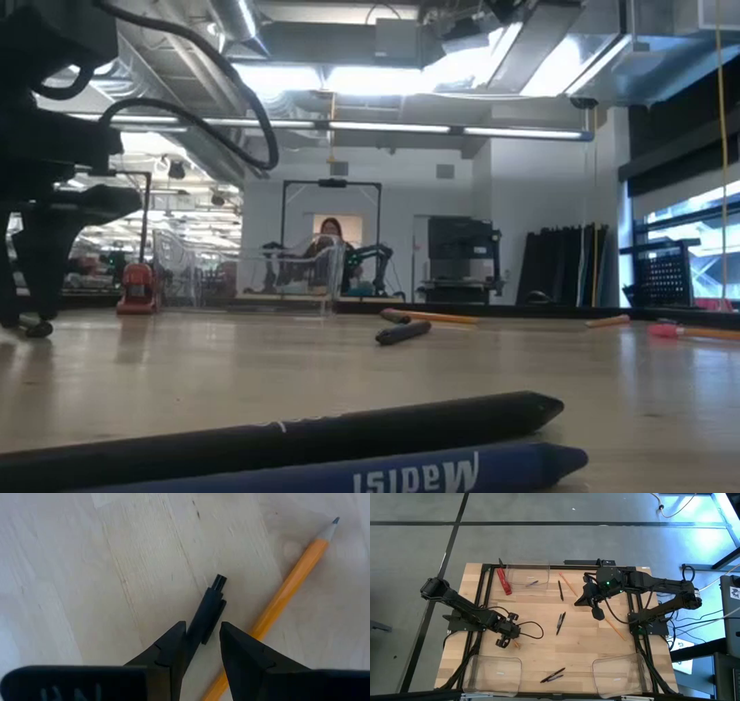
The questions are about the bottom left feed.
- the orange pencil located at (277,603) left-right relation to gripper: right
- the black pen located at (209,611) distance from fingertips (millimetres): 12
